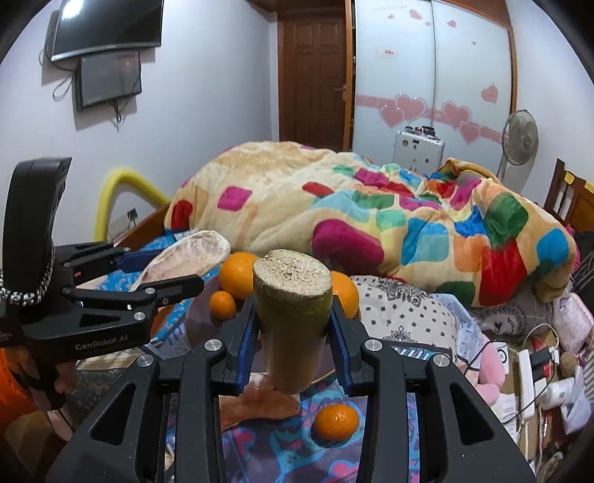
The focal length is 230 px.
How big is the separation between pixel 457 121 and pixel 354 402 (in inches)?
82.29

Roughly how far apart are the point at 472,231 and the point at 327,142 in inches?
90.40

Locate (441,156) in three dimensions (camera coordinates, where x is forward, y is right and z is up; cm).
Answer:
(127.4, 106.9, 63.8)

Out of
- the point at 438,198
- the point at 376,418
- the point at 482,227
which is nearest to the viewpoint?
the point at 376,418

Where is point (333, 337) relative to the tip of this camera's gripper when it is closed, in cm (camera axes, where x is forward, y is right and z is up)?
(-3.8, 1.7, -0.2)

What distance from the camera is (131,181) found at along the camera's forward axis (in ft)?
3.488

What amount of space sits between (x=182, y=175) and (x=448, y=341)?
5.664 ft

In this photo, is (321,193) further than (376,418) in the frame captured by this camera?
Yes

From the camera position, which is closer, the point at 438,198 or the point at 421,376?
the point at 421,376

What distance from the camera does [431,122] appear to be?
142.2 centimetres

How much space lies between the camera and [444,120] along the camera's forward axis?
135.2cm

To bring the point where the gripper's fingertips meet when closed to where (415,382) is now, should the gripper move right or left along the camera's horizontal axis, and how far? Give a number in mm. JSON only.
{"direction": "right", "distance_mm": 42}

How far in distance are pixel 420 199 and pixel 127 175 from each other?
1.412 m

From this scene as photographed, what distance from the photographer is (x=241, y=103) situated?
1.894 metres

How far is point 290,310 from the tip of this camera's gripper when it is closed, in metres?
0.043

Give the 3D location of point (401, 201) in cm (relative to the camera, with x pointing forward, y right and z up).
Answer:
(59.6, 31.9, 12.9)

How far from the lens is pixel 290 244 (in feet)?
1.592

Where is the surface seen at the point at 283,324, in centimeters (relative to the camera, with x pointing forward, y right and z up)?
(9.3, -0.3, -3.3)

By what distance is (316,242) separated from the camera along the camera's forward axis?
462mm

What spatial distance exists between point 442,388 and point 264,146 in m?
0.921

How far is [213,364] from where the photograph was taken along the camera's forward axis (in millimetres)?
70

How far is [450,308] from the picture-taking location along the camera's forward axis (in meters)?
0.361

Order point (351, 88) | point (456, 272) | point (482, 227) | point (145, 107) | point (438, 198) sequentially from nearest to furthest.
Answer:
point (456, 272)
point (482, 227)
point (438, 198)
point (145, 107)
point (351, 88)

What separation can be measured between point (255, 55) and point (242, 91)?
52.3 cm

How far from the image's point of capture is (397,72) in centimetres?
131.1

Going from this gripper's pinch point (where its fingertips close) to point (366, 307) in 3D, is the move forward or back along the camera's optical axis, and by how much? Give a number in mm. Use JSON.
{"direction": "forward", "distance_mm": 136}

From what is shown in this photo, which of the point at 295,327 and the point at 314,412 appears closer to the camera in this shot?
the point at 295,327
